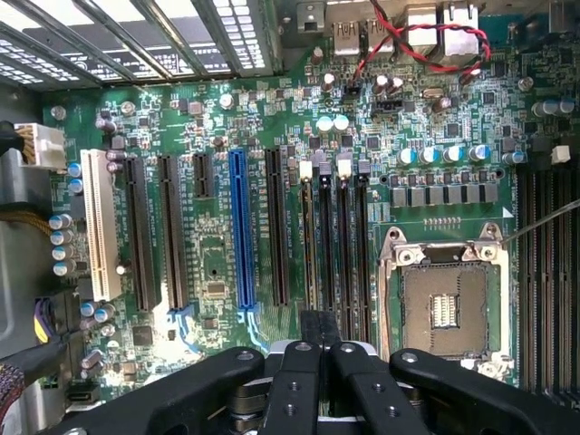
Query: What's nearer the camera in this picture, the spot at pixel 145,212 or the spot at pixel 395,363?
[A] the spot at pixel 145,212
[B] the spot at pixel 395,363
Result: B
